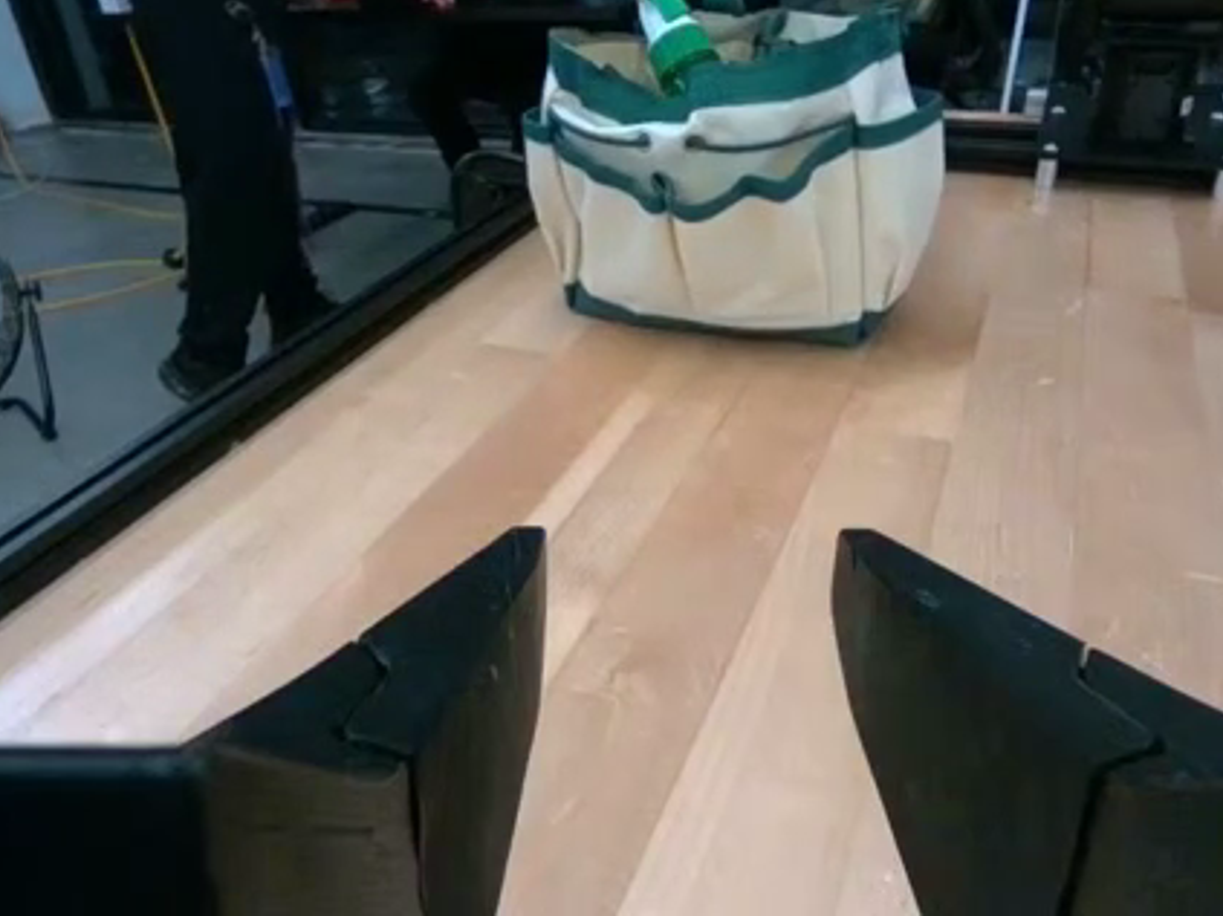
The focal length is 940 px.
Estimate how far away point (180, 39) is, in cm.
171.7
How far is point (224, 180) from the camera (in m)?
1.846
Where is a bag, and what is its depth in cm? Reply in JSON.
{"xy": [738, 197], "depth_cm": 38.2}
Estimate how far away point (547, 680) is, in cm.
27.4
